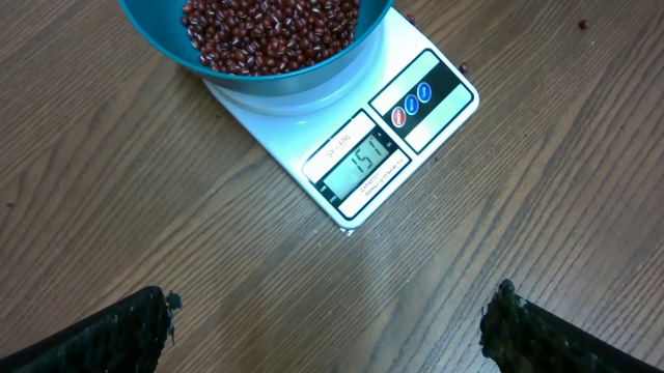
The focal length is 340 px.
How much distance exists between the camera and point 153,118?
278mm

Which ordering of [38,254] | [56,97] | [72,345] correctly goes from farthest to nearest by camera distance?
[56,97] > [38,254] > [72,345]

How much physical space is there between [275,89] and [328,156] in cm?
7.0

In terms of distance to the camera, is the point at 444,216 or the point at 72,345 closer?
the point at 72,345

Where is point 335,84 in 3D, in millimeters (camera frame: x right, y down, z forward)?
(2, -74, 243)

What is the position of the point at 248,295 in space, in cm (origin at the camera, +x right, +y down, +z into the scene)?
(-6.5, 8.3, 25.6)

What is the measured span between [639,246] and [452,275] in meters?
0.15

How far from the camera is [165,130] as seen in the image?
0.908 ft

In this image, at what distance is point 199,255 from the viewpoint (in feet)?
0.85

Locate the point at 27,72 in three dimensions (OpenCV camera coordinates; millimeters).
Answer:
(-261, -99, 285)

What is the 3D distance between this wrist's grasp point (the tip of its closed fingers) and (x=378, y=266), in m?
0.17

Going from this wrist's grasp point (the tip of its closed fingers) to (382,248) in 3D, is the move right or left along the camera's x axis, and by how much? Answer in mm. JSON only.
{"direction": "right", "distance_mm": 39}

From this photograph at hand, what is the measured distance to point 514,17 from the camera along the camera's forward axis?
0.958 feet

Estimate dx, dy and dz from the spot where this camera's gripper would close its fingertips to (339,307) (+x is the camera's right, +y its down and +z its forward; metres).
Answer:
(0.006, 0.057, 0.160)

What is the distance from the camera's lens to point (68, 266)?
10.21 inches

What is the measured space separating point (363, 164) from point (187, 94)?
0.524 feet

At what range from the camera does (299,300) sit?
25.5cm

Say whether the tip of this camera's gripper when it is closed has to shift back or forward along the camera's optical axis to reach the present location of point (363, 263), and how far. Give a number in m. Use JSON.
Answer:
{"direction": "forward", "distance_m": 0.164}

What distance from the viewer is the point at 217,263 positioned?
260 millimetres

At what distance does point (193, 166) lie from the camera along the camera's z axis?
0.27 metres

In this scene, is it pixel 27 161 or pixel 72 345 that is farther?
pixel 27 161

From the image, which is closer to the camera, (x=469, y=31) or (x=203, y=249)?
(x=203, y=249)

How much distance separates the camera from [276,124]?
10.03 inches

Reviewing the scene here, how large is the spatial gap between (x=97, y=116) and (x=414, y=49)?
266 mm

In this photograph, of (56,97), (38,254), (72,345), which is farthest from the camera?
(56,97)

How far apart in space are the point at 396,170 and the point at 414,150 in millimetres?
21
